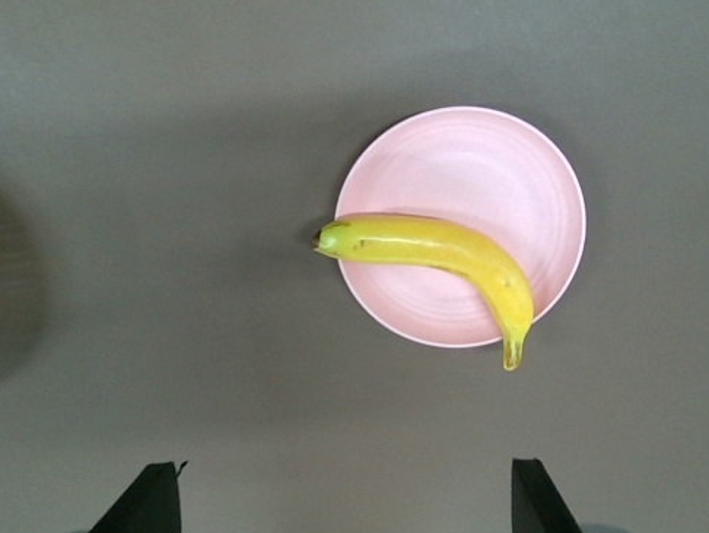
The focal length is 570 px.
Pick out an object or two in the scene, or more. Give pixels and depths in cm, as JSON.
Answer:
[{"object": "banana", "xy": [431, 253], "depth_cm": 42.9}]

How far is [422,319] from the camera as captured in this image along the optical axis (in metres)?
0.48

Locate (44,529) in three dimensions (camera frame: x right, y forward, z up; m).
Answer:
(-0.332, 0.617, -0.282)

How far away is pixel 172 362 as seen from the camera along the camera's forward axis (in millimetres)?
534

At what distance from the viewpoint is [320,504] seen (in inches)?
22.64

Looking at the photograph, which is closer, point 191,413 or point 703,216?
point 703,216

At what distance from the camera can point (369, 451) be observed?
0.55 m

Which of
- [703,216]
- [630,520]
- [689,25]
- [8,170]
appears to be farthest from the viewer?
[630,520]

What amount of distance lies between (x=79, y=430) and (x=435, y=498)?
360 mm

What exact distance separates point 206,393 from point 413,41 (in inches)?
14.33

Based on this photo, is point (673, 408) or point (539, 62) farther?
point (673, 408)

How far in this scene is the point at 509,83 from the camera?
1.402 ft

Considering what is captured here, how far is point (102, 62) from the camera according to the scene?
44.9 centimetres

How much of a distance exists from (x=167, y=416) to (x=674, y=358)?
477mm

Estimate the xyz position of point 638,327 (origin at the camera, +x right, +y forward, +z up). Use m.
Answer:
(0.250, 0.483, -0.054)

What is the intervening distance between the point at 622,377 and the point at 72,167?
51.3cm

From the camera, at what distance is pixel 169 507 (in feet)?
0.48

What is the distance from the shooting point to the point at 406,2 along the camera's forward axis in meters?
0.41
